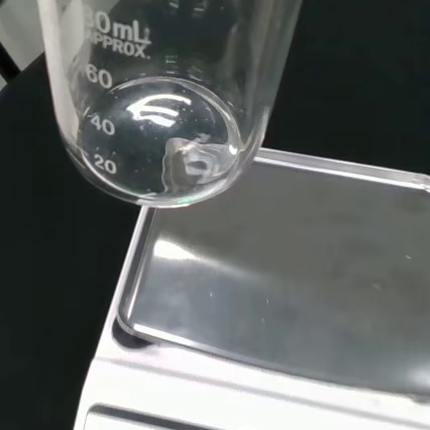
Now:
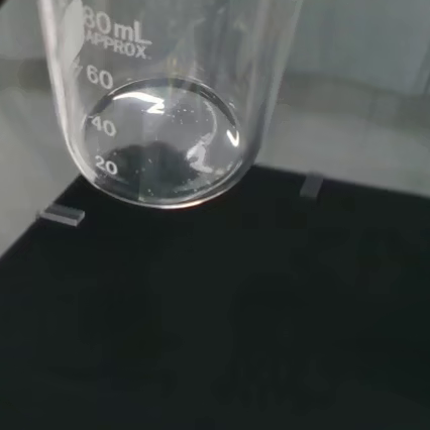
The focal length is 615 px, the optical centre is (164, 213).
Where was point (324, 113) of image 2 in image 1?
out of view
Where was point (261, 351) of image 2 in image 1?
[307, 94]
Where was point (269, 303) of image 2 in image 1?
[314, 62]
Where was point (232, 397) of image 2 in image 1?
[282, 122]
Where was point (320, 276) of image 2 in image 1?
[360, 46]
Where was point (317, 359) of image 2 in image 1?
[352, 102]
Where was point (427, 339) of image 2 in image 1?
out of view
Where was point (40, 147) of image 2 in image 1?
out of view
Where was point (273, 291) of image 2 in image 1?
[318, 54]
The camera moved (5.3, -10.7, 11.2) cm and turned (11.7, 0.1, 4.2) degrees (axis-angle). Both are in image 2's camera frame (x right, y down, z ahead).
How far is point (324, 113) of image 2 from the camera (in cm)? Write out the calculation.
Match in image 1: out of view, so can't triangulate
Depth by eye ≈ 99.3 cm
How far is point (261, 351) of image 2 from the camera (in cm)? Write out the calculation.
Match in image 1: (307, 94)
Lens distortion: small
Without the rotation = (307, 94) rotated by (-11.7, -0.1, -4.2) degrees = (299, 211)
Shift in y = 211 - 351 = -140 px
Pixels from centre = 211 - 213 = -2 px
Depth = (focal length · move down - pixels from centre · move ahead) / shift = (615 · (-10.7) - (-2) · 11.2) / (-140) = (-6580.5 - (-22.4)) / (-140) = -6558.1 / (-140) = 46.8 cm
